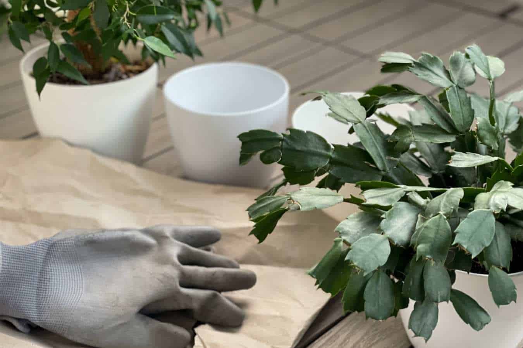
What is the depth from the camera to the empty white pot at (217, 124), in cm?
172.7
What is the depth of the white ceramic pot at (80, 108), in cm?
170.2
